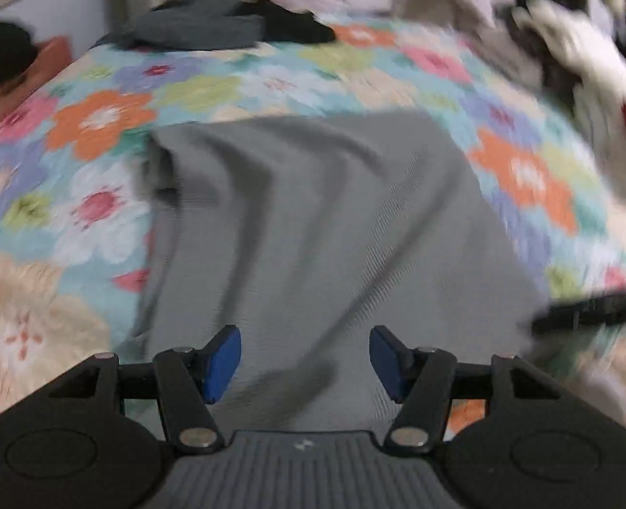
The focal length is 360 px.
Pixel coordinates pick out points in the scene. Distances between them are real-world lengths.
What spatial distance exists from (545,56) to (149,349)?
0.87 metres

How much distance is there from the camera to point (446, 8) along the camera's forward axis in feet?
3.12

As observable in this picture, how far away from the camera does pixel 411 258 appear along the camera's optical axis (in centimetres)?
27.8

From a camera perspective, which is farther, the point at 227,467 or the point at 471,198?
the point at 471,198

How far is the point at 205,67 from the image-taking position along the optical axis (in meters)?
0.50

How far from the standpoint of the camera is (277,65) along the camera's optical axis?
1.704 feet

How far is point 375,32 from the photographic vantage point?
70.6 centimetres

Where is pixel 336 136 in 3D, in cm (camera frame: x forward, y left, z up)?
(34.3, -2.4, 11.6)

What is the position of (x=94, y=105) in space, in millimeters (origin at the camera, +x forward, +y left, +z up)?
(404, 303, 207)

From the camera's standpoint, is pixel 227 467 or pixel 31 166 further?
pixel 31 166

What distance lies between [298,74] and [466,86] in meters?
0.31

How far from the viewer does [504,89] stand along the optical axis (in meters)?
0.61

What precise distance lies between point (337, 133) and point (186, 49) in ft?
1.37

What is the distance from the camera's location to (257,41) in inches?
22.72

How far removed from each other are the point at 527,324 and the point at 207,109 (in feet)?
1.36

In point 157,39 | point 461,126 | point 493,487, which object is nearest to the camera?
point 493,487

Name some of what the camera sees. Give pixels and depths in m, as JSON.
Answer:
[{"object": "grey garment", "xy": [326, 234], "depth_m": 0.282}, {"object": "flowered quilt", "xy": [104, 120], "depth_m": 0.382}]

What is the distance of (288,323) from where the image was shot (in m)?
0.23
